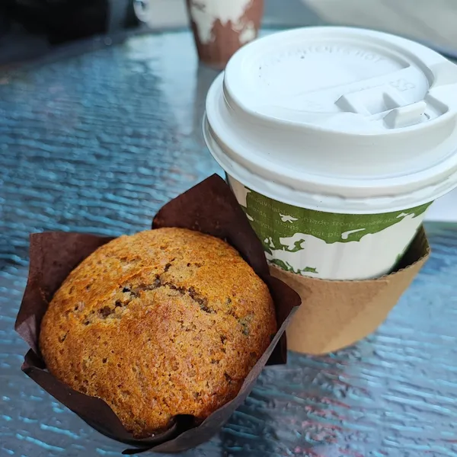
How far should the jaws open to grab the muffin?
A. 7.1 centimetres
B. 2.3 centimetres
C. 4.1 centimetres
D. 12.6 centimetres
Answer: A. 7.1 centimetres
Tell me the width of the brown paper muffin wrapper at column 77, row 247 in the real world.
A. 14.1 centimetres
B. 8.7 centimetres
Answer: B. 8.7 centimetres
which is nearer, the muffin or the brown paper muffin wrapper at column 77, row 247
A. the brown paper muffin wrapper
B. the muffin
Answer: B. the muffin
